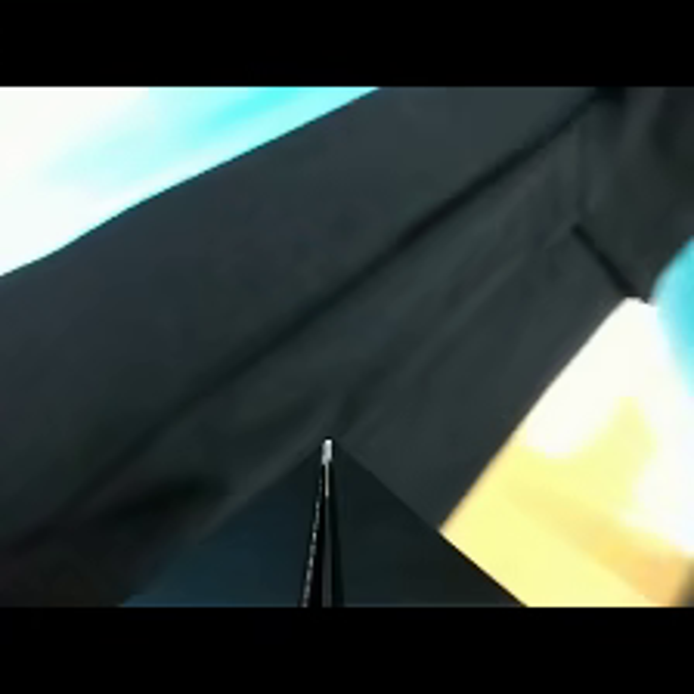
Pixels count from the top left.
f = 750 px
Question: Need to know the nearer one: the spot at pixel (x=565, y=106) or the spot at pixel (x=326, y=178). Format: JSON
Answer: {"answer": "spot at pixel (x=326, y=178)"}

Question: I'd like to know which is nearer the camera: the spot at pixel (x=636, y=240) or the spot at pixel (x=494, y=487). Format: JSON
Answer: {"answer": "spot at pixel (x=494, y=487)"}

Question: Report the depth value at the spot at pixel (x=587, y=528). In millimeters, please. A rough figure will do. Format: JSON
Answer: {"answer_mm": 385}

